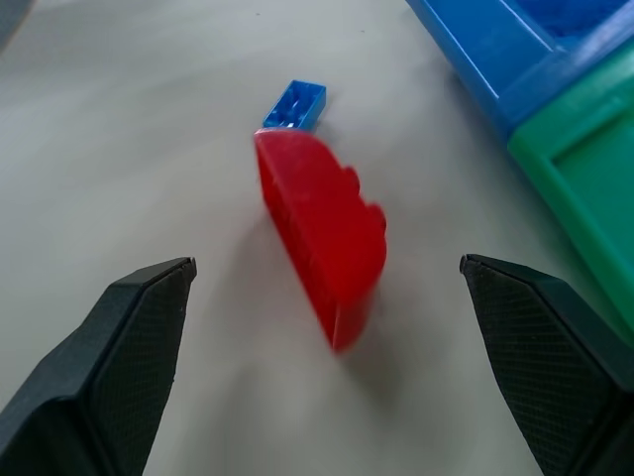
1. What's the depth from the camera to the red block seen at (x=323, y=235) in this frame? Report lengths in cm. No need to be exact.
10 cm
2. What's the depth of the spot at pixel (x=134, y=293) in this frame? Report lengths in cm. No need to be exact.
7 cm
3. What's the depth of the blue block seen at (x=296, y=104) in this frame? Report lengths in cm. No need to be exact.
16 cm
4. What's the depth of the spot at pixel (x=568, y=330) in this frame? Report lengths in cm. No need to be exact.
6 cm
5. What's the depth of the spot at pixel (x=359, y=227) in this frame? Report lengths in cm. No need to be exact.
10 cm
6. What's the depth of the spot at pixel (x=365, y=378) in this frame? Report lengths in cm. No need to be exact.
11 cm
